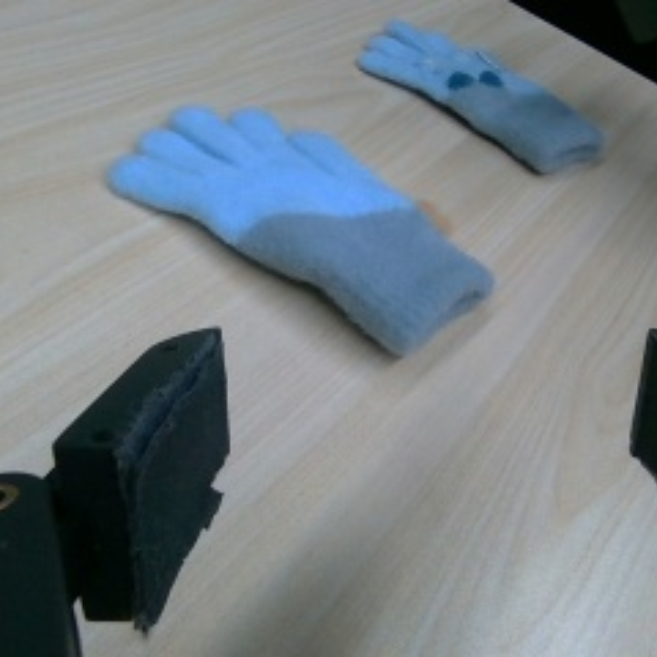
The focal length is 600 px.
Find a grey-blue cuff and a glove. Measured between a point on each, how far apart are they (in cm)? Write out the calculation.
Grey-blue cuff: pixel (403, 280), depth ≈ 18.5 cm
Glove: pixel (277, 190), depth ≈ 20.8 cm
Offset in the image plane ≈ 5.5 cm
Depth offset = 20.8 − 18.5 = 2.3 cm
Straight-line distance = √(offset in the image plane² + depth offset²) = √(5.5² + 2.3²) = 6.0 cm
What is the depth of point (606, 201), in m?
0.29
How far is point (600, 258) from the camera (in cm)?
25.6
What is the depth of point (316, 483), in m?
0.15
